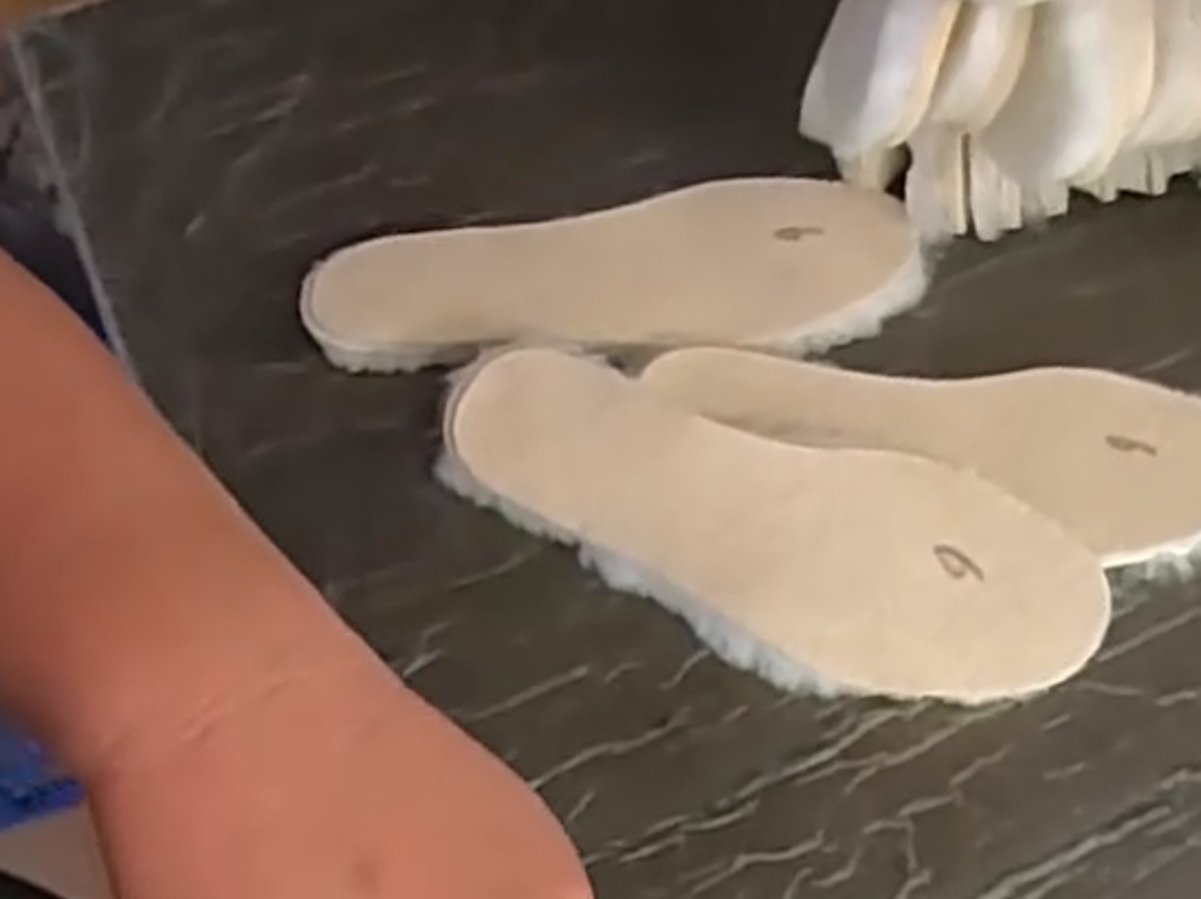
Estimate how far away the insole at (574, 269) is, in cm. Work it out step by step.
Endpoints: (298, 297), (927, 265)
True span ≈ 29.1 cm
Apparent span = sqrt((927 - 298)^2 + (297 - 265)^2) = 630 px
Focal length ≈ 1400 px
Depth = focal length * true span / apparent span = 1400 * 29.1 / 630 = 64.7 cm
